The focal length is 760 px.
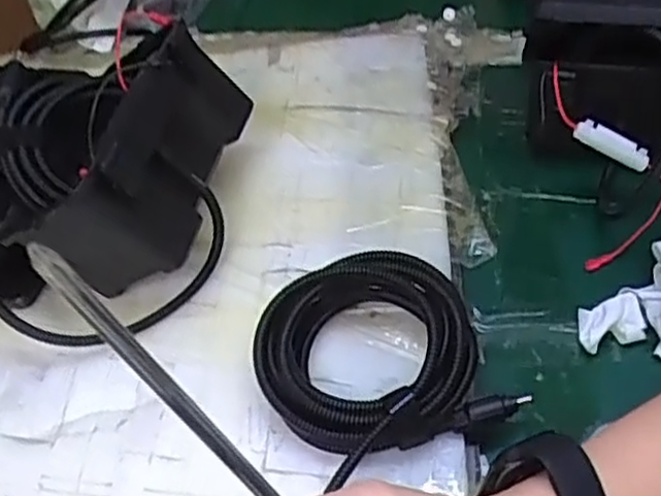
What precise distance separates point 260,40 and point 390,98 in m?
0.167

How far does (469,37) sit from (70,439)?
0.467m

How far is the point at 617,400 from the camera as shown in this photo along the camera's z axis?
17.16 inches

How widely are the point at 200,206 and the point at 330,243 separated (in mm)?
90

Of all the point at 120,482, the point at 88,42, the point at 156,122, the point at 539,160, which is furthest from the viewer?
the point at 88,42

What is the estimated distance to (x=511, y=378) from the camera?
0.457m

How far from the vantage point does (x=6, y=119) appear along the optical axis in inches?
20.75

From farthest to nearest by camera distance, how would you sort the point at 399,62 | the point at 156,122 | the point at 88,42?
the point at 88,42 → the point at 399,62 → the point at 156,122

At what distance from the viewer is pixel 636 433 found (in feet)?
1.082

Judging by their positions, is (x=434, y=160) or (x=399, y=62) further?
(x=399, y=62)

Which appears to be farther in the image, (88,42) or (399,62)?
(88,42)

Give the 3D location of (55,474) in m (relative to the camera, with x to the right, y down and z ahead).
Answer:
(-0.156, 0.131, 0.452)

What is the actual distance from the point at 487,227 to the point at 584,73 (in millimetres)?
125

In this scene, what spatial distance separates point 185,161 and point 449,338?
215mm

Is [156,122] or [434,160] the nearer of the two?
[156,122]

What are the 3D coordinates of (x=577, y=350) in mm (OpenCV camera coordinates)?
(157, 64, 461)

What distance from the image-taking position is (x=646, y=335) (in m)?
0.454

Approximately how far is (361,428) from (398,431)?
20 mm

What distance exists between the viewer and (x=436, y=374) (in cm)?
41.8

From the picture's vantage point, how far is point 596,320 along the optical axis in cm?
45.9

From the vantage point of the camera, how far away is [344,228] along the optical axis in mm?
544

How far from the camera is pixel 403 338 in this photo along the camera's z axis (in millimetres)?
471

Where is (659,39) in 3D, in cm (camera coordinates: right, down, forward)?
(21.5, -13.6, 48.1)
